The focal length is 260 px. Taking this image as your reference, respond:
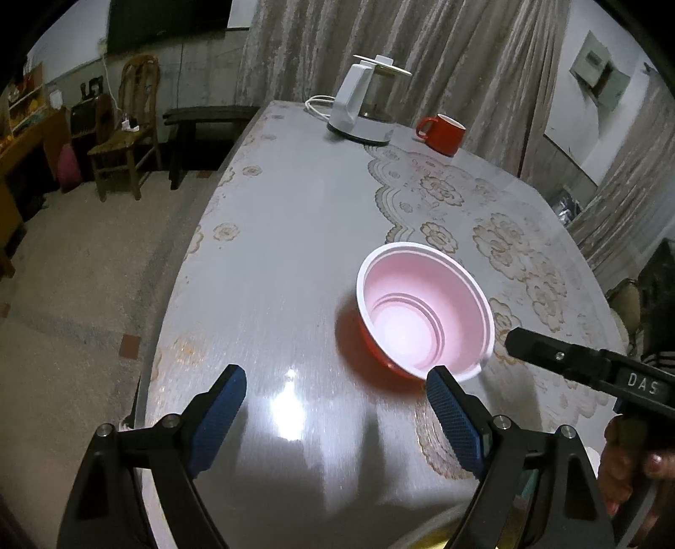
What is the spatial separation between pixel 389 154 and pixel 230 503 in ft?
1.76

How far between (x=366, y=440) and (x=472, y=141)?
6.450 feet

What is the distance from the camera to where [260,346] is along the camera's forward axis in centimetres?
18.4

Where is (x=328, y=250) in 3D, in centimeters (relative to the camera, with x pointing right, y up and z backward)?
(-0.7, 4.3, -25.4)

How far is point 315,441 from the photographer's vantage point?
15.5cm

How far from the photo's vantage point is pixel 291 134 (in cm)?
39.6

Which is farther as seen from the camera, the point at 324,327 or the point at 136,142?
the point at 136,142

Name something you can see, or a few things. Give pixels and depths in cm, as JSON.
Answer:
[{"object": "table", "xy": [274, 254], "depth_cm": 23.5}, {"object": "red mug", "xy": [443, 133], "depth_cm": 49.1}, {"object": "white electric kettle", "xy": [363, 106], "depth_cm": 38.4}]

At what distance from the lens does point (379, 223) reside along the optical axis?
0.977ft

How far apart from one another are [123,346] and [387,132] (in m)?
1.23

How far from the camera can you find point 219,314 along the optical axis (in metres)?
0.19

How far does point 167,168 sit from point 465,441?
7.250 feet

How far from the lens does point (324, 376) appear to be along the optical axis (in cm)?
18.4

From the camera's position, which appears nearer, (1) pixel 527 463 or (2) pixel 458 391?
(1) pixel 527 463

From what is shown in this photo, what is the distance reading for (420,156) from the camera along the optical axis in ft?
1.56

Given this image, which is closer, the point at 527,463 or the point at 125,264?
the point at 527,463

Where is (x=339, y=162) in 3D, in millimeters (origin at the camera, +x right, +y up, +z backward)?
(7, 205, -365)

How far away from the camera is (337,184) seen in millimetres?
325
